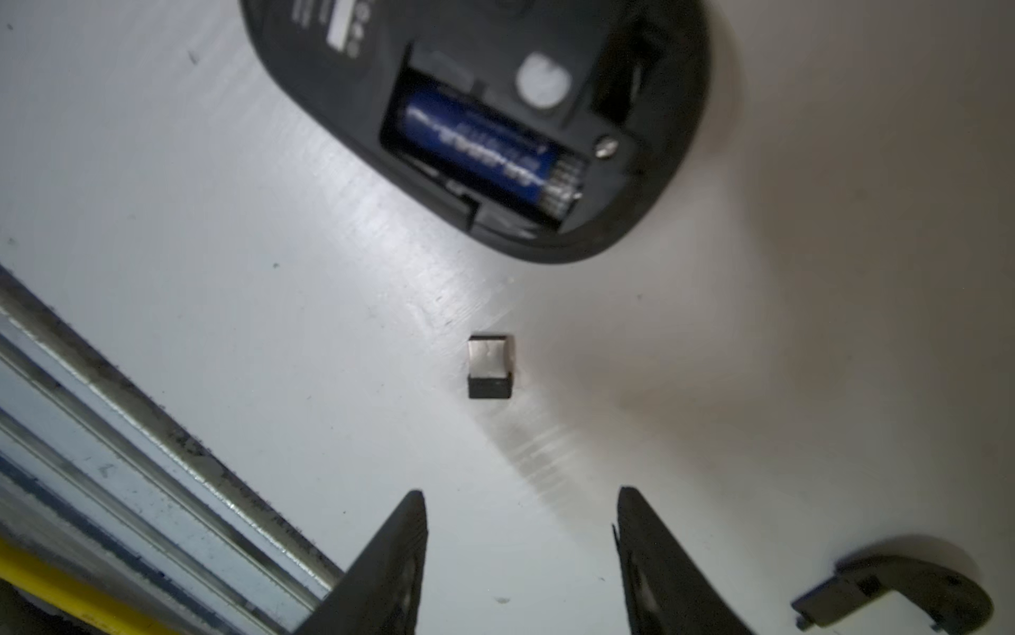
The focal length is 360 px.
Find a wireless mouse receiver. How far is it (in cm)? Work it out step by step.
Pixel: (491, 365)
Opposite edges: (490, 334), (490, 399)
Span in the image = 399 − 334 = 65 px
Physical span ≈ 2.0 cm
Distance from the camera = focal length × physical span ÷ span in the image = 360 × 2.0 ÷ 65 = 11.1 cm
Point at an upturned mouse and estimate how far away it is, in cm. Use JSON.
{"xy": [307, 83], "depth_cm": 7.7}
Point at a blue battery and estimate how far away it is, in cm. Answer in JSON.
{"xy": [483, 149], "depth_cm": 7.9}
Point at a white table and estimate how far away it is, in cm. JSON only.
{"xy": [769, 329], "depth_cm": 10.9}
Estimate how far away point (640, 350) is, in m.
0.11
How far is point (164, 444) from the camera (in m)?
0.14
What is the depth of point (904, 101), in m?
0.09
